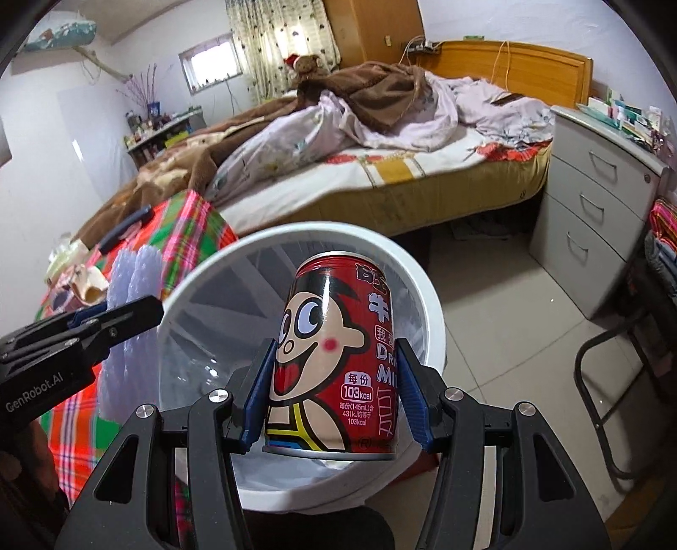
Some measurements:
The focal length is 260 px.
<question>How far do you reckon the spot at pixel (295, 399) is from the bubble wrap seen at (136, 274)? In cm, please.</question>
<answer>Roughly 12.9 cm.</answer>
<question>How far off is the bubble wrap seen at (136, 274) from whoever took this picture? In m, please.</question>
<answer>Roughly 0.128 m.</answer>
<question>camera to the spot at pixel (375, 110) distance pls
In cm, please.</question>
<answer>I'd say 71.6 cm.</answer>
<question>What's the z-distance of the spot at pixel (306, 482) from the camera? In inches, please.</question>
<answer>4.1 in from the camera.</answer>
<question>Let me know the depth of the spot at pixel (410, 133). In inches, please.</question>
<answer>Maybe 26.7 in.</answer>
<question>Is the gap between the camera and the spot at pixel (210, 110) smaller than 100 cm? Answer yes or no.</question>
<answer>no</answer>
